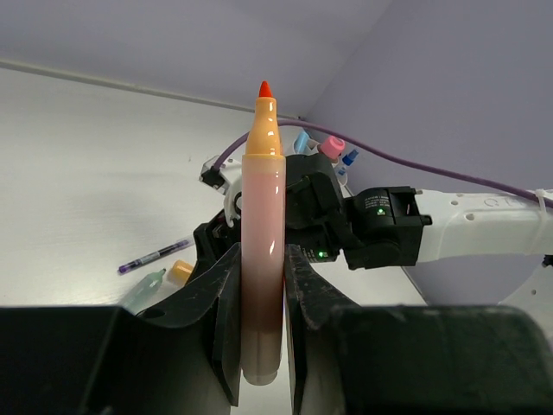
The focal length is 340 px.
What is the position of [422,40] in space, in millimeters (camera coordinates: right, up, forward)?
(354, 426, 829)

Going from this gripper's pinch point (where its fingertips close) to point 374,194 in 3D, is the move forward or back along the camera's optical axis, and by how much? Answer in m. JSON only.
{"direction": "forward", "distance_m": 0.208}

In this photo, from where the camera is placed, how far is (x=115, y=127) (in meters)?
0.601

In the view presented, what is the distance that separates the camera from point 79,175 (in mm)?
498

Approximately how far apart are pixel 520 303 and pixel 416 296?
394mm

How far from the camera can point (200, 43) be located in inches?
29.15

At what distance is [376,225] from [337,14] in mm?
727

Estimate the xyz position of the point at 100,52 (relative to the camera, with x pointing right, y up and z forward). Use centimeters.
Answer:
(-35.2, 31.5, 65.9)

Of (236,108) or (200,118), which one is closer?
(200,118)

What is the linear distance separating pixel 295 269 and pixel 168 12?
2.360 feet

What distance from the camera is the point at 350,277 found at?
699mm

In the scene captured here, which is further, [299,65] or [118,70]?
[299,65]

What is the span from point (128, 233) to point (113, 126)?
23.2 centimetres

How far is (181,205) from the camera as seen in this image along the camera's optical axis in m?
0.572

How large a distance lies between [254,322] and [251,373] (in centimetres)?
2.6

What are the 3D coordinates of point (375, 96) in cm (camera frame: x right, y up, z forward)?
(26.7, 32.0, 93.1)

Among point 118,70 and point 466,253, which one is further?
point 118,70

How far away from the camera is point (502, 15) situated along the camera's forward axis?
27.73 inches

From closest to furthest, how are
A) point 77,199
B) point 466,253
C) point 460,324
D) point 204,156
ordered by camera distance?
point 460,324 < point 466,253 < point 77,199 < point 204,156

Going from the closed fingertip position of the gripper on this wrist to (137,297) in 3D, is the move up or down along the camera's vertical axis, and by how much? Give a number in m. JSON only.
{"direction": "down", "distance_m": 0.090}

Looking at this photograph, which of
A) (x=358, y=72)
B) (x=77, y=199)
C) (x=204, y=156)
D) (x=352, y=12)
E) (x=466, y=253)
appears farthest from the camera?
(x=358, y=72)

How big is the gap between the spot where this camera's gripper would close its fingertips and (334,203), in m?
0.188

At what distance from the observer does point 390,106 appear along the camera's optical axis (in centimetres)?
90.1

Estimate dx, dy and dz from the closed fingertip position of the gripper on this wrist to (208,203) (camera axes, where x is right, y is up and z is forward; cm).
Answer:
(-12.1, 3.2, 45.9)

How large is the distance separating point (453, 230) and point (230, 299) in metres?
0.297

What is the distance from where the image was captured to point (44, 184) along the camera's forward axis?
1.501 feet

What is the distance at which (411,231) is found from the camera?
0.319 meters
